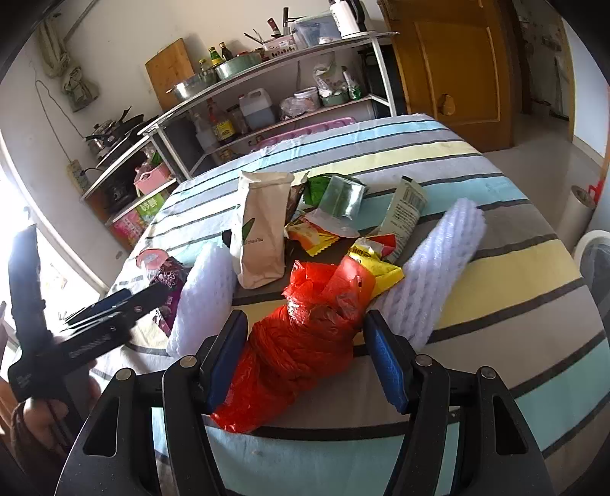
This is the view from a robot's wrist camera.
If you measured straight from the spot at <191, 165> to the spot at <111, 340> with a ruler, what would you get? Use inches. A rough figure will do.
Around 45 inches.
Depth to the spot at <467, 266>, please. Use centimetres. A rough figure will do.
Around 14 centimetres.
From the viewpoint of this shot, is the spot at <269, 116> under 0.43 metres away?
No.
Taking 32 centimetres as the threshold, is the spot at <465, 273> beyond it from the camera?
No.
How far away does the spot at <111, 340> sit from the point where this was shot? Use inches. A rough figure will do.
Around 4 inches.
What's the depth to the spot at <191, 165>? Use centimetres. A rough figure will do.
Around 102 centimetres.
